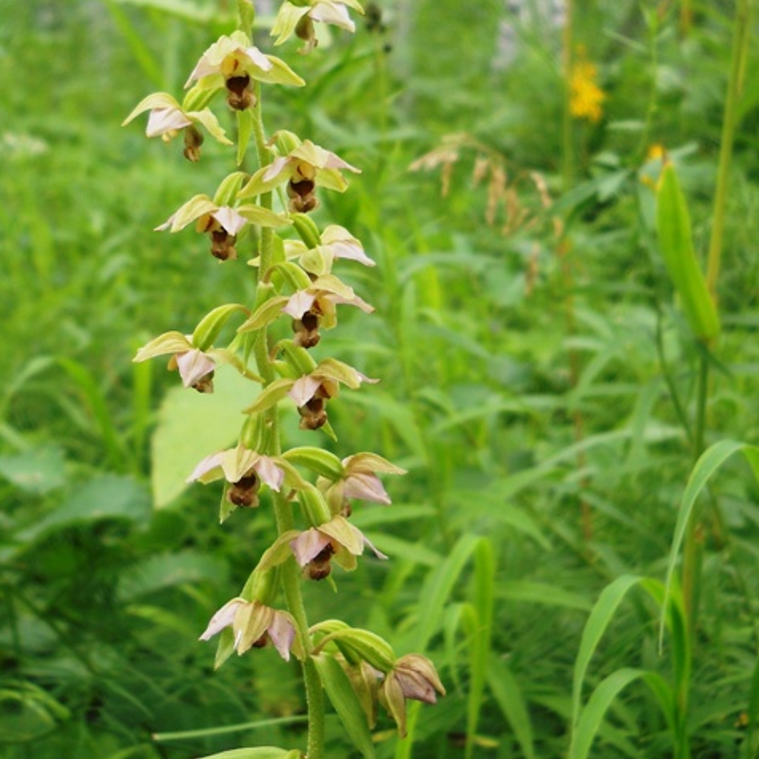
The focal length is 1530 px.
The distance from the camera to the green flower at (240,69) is 0.312 m.
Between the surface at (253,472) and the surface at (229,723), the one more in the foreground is the surface at (253,472).
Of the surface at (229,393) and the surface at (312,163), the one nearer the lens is the surface at (312,163).
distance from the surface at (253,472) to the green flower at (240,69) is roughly 0.082 m
